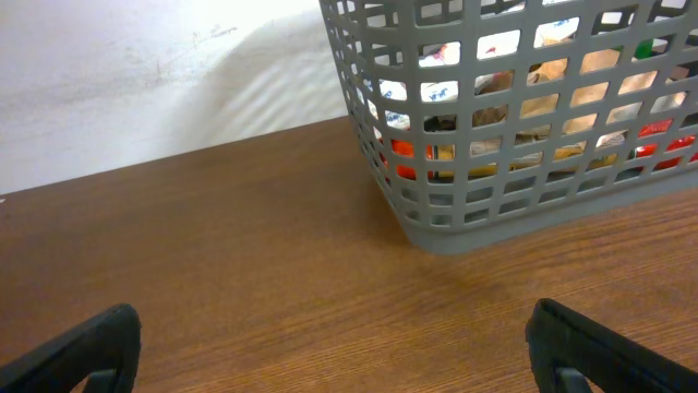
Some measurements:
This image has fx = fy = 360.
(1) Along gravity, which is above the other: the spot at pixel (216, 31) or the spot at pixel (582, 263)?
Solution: It's the spot at pixel (216, 31).
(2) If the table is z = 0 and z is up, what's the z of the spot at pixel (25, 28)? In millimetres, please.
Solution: Its height is 218 mm.
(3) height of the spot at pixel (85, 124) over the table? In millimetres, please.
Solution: Its height is 82 mm.
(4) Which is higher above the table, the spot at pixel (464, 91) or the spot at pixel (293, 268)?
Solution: The spot at pixel (464, 91) is higher.
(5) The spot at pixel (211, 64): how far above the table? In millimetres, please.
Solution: It's 128 mm up.
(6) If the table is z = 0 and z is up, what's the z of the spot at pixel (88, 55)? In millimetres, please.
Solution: It's 173 mm up.
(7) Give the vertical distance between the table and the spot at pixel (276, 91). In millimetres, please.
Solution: Its height is 66 mm.
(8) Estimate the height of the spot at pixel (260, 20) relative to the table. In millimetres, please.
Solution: It's 172 mm up.
